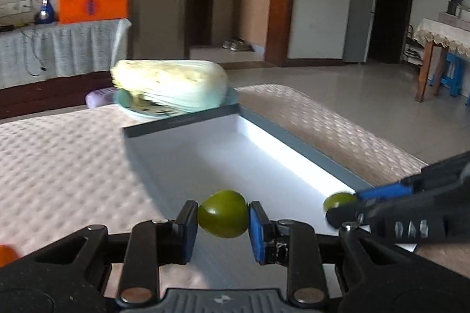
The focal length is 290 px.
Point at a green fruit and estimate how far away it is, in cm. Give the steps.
Location: (223, 214)
Endpoints: (223, 190), (223, 237)
Size in pixels = 237 - 190 = 47 px
True size ~ 2.4 cm
Distance = focal length * true size / size in pixels = 290 * 2.4 / 47 = 14.8 cm
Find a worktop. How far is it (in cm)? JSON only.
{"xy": [28, 169], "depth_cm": 31.5}
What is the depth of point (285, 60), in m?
2.702
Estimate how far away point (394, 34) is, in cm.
352.2
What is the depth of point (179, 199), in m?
0.290
